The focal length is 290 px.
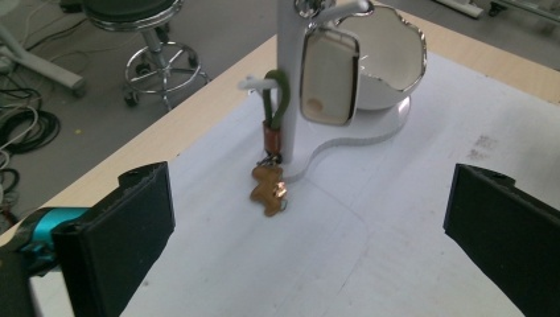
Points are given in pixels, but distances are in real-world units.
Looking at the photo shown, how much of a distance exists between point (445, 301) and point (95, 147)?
1.245 m

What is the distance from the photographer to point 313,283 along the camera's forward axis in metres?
0.276

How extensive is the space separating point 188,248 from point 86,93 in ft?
4.344

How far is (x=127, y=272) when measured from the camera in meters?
0.067

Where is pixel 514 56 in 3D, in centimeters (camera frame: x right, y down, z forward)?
(41.3, -17.8, 49.7)

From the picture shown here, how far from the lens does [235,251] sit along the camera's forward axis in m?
0.293

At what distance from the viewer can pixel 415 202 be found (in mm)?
323

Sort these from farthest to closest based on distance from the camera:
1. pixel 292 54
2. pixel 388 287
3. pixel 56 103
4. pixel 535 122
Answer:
pixel 56 103
pixel 535 122
pixel 388 287
pixel 292 54

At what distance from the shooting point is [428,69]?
0.448 meters

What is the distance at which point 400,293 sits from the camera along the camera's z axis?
0.888ft

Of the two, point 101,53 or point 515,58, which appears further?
point 101,53

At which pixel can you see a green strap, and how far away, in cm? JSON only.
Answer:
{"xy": [278, 99], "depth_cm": 24.5}

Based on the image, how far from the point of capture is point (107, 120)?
1198 mm

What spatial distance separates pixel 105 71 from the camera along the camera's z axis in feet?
4.486

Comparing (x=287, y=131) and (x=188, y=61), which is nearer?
(x=287, y=131)

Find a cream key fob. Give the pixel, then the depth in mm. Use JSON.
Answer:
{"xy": [329, 78], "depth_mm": 195}

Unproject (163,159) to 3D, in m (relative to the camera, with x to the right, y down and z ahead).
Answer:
(-0.153, 0.002, 0.378)

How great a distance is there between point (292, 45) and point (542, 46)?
197.4cm

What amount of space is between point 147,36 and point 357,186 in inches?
40.66
